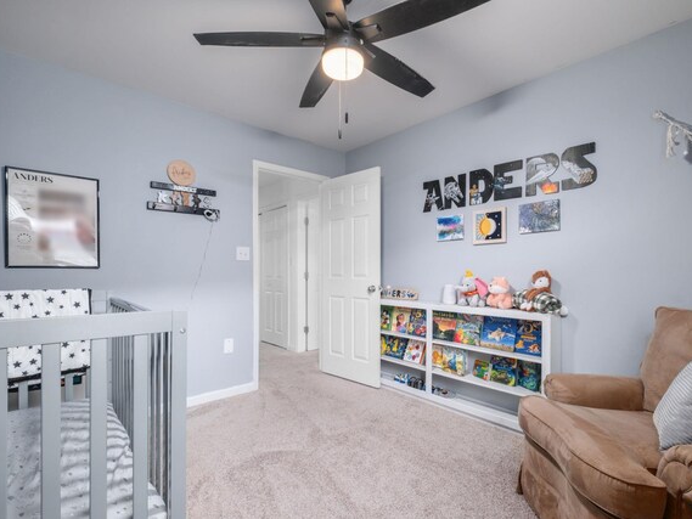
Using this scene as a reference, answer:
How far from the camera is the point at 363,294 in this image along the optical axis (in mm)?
3157

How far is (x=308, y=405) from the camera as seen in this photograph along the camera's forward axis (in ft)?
8.83

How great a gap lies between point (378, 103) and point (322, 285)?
1815mm

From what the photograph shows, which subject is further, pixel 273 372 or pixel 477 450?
pixel 273 372

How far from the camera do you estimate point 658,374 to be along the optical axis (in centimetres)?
154

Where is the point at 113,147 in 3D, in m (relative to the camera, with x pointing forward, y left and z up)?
(2.45, 1.64, 0.79)

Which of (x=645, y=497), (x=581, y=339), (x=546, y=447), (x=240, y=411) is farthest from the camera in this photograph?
(x=240, y=411)

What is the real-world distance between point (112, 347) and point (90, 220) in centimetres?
105

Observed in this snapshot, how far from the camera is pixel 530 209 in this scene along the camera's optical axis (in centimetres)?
235

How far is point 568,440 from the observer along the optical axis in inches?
45.9

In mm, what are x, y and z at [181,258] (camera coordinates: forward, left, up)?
(2752, 1308, 10)

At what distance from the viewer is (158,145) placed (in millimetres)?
2651

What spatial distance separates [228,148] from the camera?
2993 millimetres

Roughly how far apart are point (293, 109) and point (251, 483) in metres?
2.59

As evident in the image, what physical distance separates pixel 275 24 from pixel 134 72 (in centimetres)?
116

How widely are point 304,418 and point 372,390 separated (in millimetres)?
780

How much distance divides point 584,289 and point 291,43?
2.19 m

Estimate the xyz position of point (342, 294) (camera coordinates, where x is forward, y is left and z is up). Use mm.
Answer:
(3358, 31, -349)

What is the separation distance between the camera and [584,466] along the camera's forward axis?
3.45 feet

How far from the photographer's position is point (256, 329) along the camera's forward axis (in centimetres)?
314

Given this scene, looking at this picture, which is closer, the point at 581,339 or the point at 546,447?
the point at 546,447

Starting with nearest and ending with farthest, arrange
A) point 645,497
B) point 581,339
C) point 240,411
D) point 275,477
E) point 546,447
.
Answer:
point 645,497
point 546,447
point 275,477
point 581,339
point 240,411

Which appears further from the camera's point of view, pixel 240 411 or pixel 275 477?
pixel 240 411
